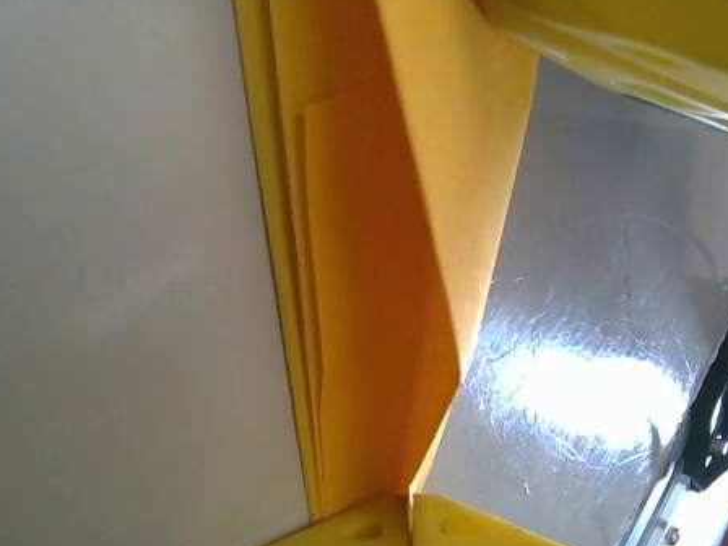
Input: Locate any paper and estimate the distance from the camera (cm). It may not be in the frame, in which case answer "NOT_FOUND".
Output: (384, 228), 7 cm
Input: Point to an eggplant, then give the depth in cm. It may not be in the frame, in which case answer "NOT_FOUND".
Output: NOT_FOUND
